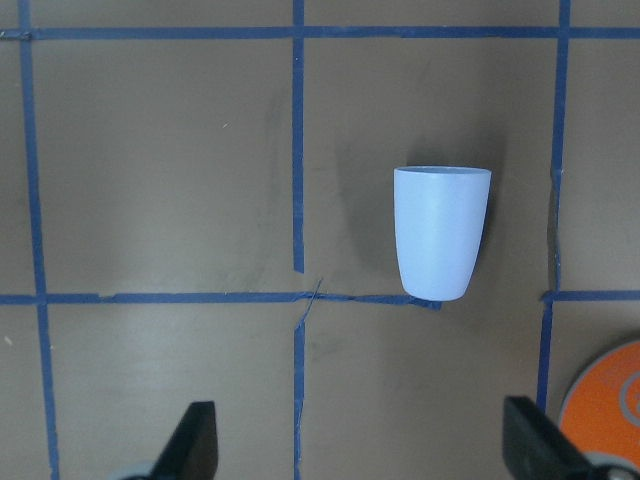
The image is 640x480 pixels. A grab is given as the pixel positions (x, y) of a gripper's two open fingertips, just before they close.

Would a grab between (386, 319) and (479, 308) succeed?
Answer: No

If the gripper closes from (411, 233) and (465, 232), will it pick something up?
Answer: No

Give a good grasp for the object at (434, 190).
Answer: [[384, 233], [490, 236]]

